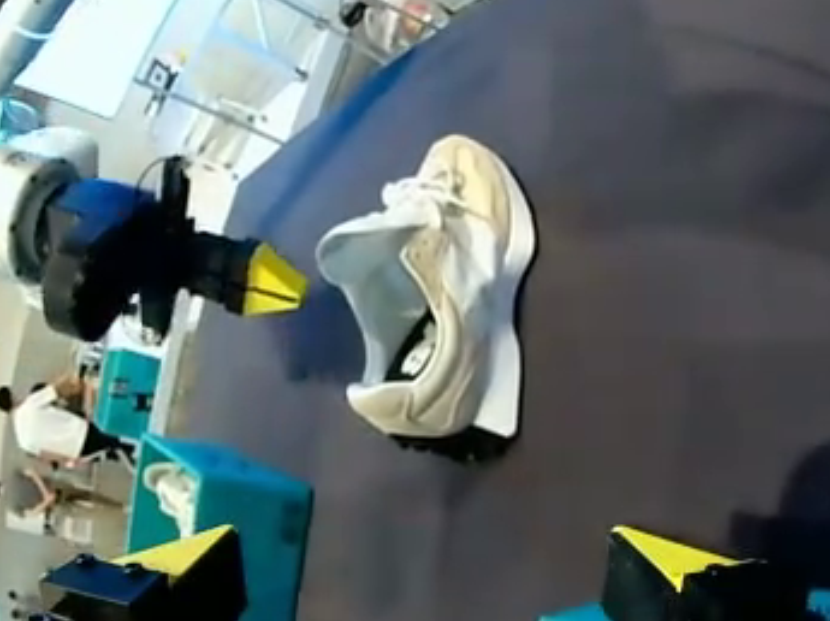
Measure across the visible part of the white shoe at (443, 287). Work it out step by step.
Real span: about 14.1 cm
Endpoints: (340, 287), (518, 287)
Span in pixels = 518 - 340 = 178 px
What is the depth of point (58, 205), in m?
0.259
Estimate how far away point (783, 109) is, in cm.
26.5
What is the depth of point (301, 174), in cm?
86.9
